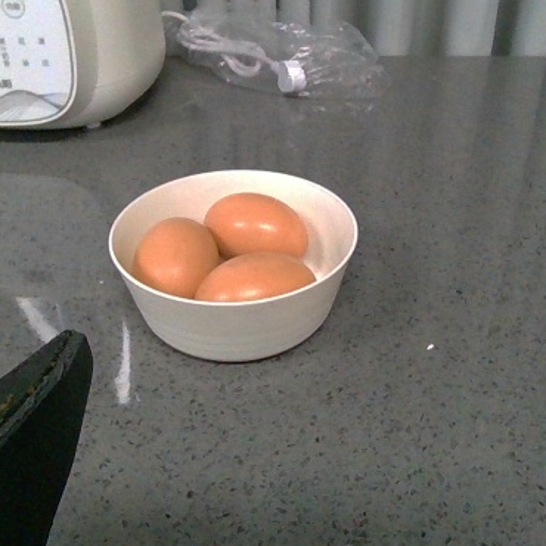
The egg at pixel column 256, row 275 lies to the gripper's left.
In the pointing direction, the distance still to close between the jaws and the egg at pixel column 256, row 275 is 0.132 meters.
The along-axis distance from the fingertips to the white bowl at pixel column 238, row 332 works out to 0.114 meters.
The side-to-side move that centers the gripper on the white bowl is 0.022 meters left.
